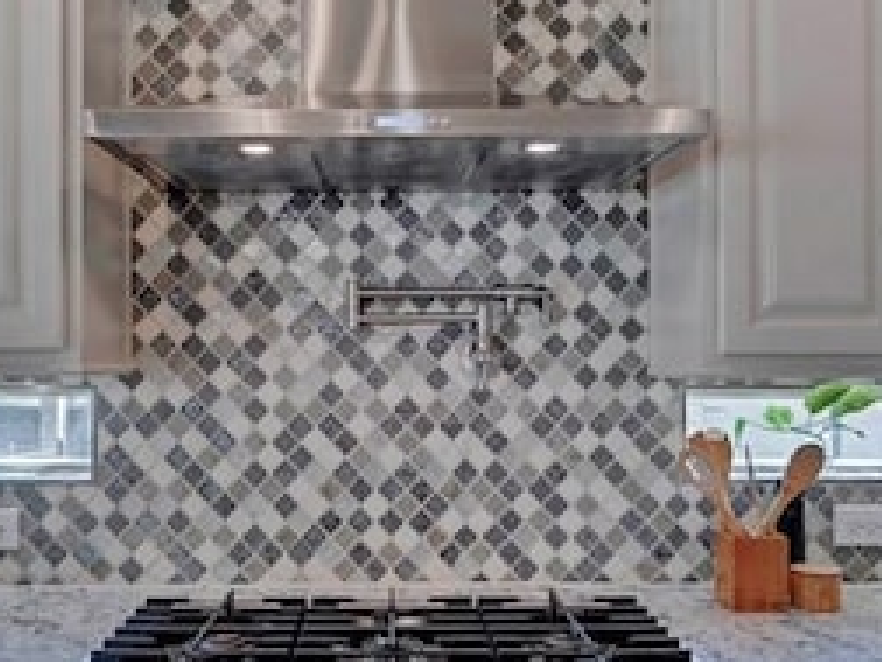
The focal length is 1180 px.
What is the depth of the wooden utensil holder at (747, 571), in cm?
209.4
